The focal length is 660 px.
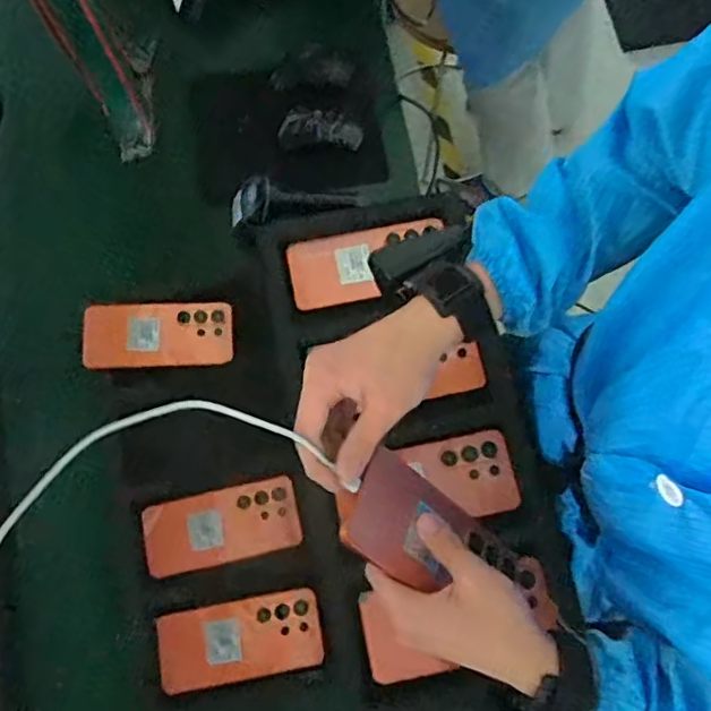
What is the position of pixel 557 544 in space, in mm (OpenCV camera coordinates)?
(190, 177, 618)

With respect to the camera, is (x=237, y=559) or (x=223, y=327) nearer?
(x=237, y=559)

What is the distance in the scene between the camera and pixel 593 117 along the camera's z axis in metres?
1.597

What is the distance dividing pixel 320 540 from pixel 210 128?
58.8cm

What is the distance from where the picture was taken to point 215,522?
0.754 meters

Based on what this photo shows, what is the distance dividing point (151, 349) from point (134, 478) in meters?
0.153

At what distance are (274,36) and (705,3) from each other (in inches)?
53.32

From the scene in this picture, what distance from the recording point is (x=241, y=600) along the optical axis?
72.1cm

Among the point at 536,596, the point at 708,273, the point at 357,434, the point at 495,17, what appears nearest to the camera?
the point at 708,273

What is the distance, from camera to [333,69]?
0.918 m

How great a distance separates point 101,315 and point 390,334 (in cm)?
48.0

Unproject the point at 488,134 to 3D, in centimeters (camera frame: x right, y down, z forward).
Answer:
(32.6, -54.3, 161.4)

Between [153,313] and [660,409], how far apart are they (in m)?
0.605

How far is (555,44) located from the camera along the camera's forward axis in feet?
4.581

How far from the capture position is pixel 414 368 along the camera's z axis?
1.473ft

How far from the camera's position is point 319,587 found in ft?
2.387

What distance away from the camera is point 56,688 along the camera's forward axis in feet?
2.359

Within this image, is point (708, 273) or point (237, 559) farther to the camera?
point (237, 559)

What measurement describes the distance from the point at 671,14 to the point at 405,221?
1533 mm

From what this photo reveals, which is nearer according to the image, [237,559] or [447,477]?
[447,477]

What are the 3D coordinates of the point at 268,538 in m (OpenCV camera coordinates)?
(-0.098, 0.207, 0.744)

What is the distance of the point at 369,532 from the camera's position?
45.7 cm

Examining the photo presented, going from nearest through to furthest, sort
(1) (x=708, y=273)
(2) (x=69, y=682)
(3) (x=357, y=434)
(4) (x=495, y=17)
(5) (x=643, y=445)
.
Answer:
(1) (x=708, y=273) → (5) (x=643, y=445) → (3) (x=357, y=434) → (2) (x=69, y=682) → (4) (x=495, y=17)
